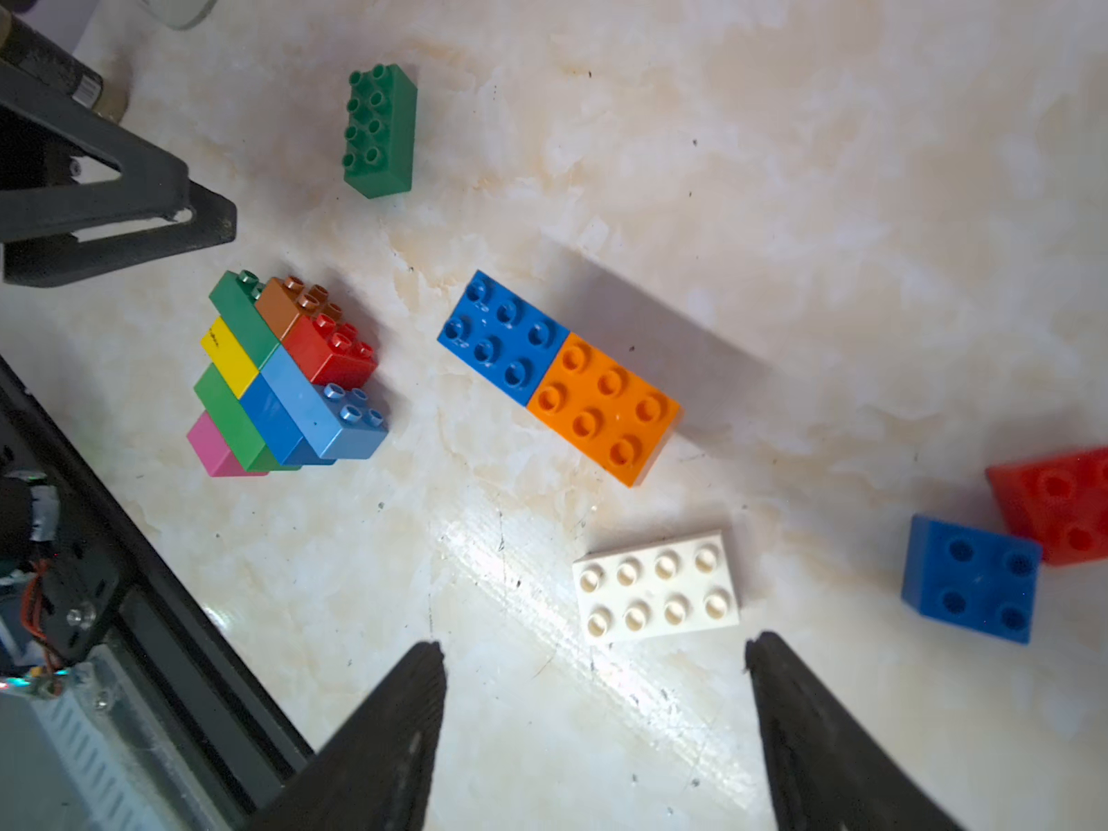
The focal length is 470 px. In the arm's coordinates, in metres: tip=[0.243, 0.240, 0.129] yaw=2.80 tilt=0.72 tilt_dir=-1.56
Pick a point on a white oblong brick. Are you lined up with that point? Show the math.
White oblong brick: at (656, 587)
Going straight down, the gripper lands at: (669, 587)
Error right in the image ≈ -0.005 m
Error up in the image ≈ 0.000 m
Image right, in the arm's axes = (cos(yaw), sin(yaw)) = (cos(2.80), sin(2.80)) = (-0.942, 0.335)
Image up, in the arm's axes = (-sin(yaw), cos(yaw)) = (-0.335, -0.942)
Move = error right × image right + error up × image up = -0.005 × (-0.942, 0.335) + 0.000 × (-0.335, -0.942) = (0.005, -0.002) m
New position = tip + move = (0.243, 0.240) + (0.005, -0.002) = (0.248, 0.238) m
Distance to move = √(0.005² + (-0.002)²) = 0.005 m
Lined up (within 0.02 m)? 0.005 < 0.02, so yes
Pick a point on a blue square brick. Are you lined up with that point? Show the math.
Blue square brick: at (974, 575)
Going straight down, the gripper lands at: (669, 587)
Error right in the image ≈ 0.107 m
Error up in the image ≈ 0.009 m
Image right, in the arm's axes = (cos(yaw), sin(yaw)) = (cos(2.80), sin(2.80)) = (-0.942, 0.335)
Image up, in the arm's axes = (-sin(yaw), cos(yaw)) = (-0.335, -0.942)
Move = error right × image right + error up × image up = 0.107 × (-0.942, 0.335) + 0.009 × (-0.335, -0.942) = (-0.104, 0.027) m
New position = tip + move = (0.243, 0.240) + (-0.104, 0.027) = (0.139, 0.267) m
Distance to move = √((-0.104)² + 0.027²) = 0.107 m
Lined up (within 0.02 m)? 0.107 ≥ 0.02, so no
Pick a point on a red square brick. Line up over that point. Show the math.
Red square brick: at (1076, 503)
Going straight down, the gripper lands at: (669, 587)
Error right in the image ≈ 0.139 m
Error up in the image ≈ 0.032 m
Image right, in the arm's axes = (cos(yaw), sin(yaw)) = (cos(2.80), sin(2.80)) = (-0.942, 0.335)
Image up, in the arm's axes = (-sin(yaw), cos(yaw)) = (-0.335, -0.942)
Move = error right × image right + error up × image up = 0.139 × (-0.942, 0.335) + 0.032 × (-0.335, -0.942) = (-0.142, 0.016) m
New position = tip + move = (0.243, 0.240) + (-0.142, 0.016) = (0.101, 0.256) m
Distance to move = √((-0.142)² + 0.016²) = 0.143 m
Lined up to begin with (within 0.02 m)? 0.143 ≥ 0.02, so no
